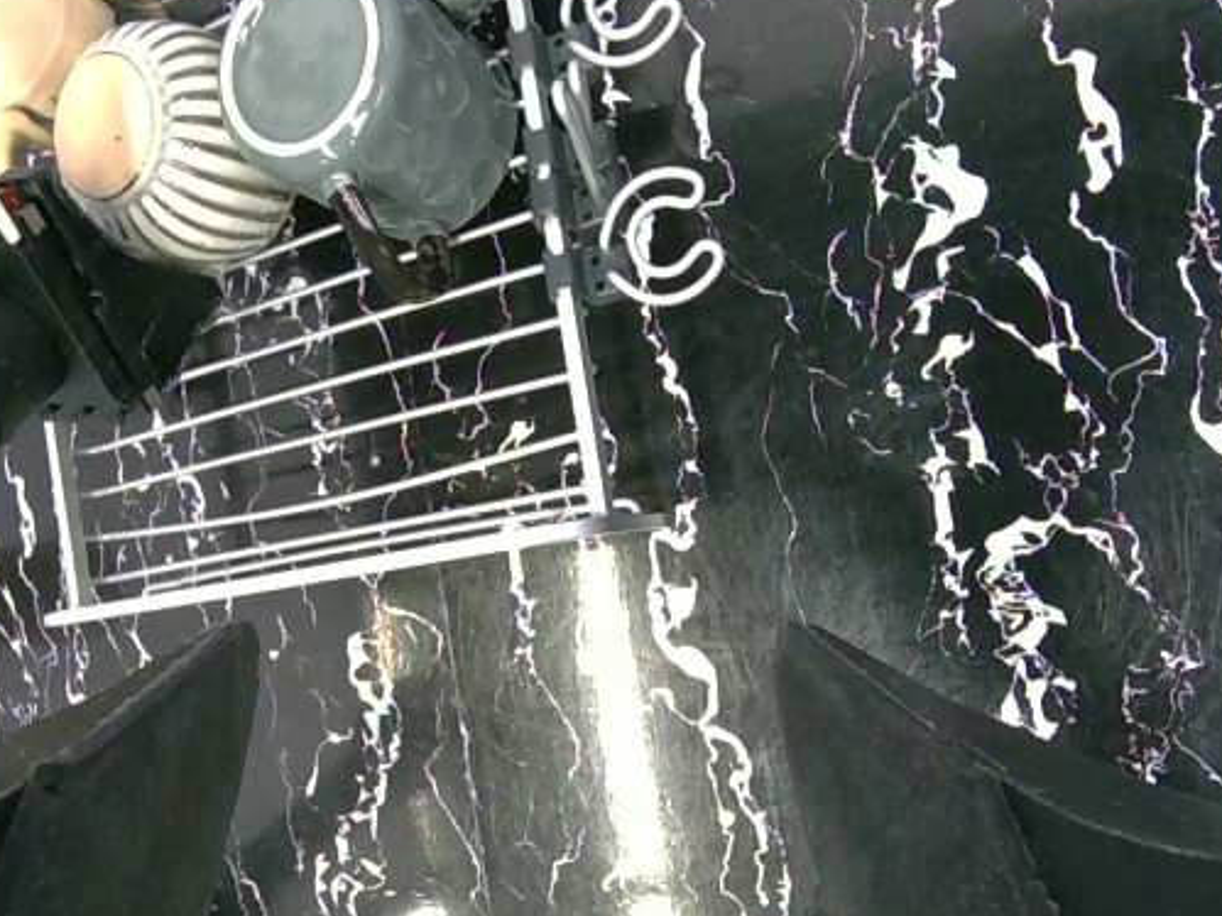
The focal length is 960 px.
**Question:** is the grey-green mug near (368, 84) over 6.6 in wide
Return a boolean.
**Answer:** false

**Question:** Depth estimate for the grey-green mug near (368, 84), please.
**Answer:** 33.0 cm

